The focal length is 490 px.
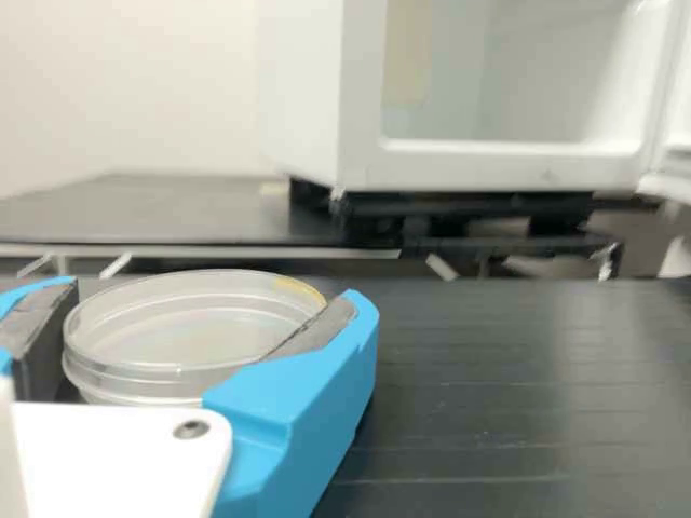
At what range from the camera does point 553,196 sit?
40.1cm

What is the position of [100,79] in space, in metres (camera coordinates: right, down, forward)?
(-0.391, -0.287, 0.784)

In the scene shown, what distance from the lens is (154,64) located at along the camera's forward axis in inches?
30.79

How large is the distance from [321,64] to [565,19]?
1.014 feet

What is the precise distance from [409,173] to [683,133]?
0.808 feet

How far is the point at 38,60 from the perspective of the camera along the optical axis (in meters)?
0.767

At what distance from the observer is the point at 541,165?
383 millimetres

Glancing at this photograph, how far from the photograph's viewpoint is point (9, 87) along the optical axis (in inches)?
30.62

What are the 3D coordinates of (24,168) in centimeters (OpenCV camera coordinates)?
(-53.8, -15.0, 81.9)

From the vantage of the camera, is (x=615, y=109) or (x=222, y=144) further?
(x=222, y=144)

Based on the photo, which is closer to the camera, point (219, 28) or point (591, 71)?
point (591, 71)

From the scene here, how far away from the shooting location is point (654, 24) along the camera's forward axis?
42.5 cm

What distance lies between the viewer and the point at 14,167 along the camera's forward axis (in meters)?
0.819

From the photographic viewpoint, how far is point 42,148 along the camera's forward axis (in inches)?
31.98

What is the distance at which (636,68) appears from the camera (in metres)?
0.439

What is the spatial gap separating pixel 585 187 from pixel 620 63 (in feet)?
0.492

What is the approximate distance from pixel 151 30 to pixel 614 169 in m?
0.697

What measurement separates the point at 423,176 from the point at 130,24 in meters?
0.632

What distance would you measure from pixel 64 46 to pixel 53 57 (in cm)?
2.5

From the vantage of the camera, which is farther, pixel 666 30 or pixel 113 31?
pixel 113 31

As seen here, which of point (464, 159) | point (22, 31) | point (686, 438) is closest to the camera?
point (686, 438)

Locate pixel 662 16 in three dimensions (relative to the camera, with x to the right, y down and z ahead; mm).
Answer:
(273, -208, 418)

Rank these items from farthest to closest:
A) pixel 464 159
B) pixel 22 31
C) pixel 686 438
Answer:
pixel 22 31, pixel 464 159, pixel 686 438
